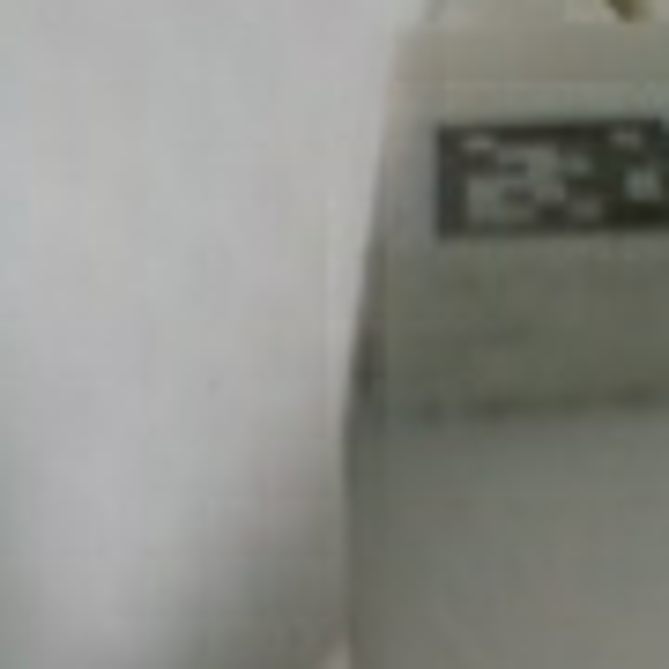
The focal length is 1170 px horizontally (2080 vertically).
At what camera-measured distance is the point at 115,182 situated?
0.160 m

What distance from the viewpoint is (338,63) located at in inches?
6.12

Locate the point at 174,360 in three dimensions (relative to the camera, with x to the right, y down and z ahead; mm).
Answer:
(-21, 2, 162)

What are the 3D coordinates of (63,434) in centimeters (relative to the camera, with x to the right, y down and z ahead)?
(-3.6, 0.7, 16.4)

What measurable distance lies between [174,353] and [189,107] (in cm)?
1.9

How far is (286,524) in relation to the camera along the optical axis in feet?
0.537

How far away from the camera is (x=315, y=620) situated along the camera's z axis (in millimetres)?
165

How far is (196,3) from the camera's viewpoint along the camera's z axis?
0.512ft

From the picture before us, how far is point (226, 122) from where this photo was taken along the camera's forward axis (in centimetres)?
15.8

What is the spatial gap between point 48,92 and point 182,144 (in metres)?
0.017

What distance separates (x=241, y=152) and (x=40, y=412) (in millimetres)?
33

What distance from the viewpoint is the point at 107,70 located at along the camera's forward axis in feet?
0.518

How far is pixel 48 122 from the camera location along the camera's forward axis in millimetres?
159

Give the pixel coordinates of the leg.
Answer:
(605, 605)
